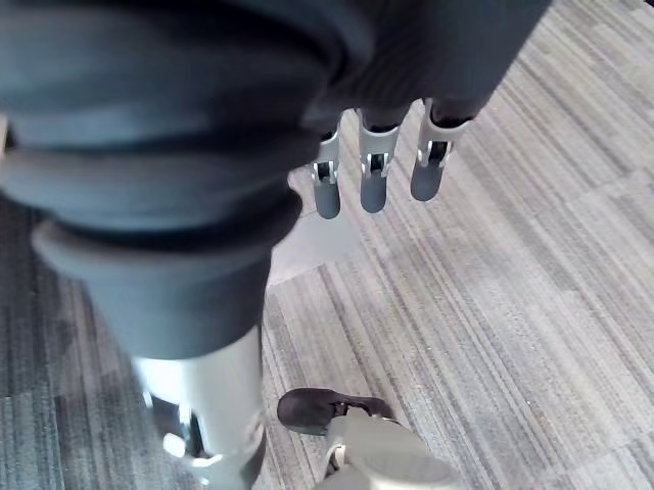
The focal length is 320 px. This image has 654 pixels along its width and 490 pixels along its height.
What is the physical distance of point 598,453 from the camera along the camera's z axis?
0.498m

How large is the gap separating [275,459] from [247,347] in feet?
1.750

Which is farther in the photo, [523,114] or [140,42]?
[523,114]

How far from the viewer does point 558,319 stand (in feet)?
1.863

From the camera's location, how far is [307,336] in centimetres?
60.6

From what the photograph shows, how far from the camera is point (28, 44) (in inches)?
1.69

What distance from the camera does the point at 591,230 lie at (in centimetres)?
61.2

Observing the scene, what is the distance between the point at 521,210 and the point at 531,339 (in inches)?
9.86

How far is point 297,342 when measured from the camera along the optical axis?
60.4cm

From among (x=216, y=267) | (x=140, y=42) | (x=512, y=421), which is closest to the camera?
(x=140, y=42)

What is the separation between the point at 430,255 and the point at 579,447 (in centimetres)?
38.0

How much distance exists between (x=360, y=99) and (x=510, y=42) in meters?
0.034

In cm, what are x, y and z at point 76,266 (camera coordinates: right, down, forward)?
(-4.6, 0.1, 6.4)

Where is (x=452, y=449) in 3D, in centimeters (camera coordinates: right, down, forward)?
(22.6, 30.5, 52.1)

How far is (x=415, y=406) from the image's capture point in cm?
54.4

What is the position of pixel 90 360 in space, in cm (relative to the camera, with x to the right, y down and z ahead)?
(-42.0, 19.1, 61.5)

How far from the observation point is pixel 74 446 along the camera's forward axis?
0.565 metres

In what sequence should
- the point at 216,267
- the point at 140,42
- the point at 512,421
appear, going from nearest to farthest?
the point at 140,42, the point at 216,267, the point at 512,421

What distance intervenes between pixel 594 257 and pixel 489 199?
8.19 inches

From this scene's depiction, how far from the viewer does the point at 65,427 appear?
0.578 metres

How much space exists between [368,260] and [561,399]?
390 mm

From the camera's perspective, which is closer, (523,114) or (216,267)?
(216,267)

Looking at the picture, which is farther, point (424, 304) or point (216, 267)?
point (424, 304)
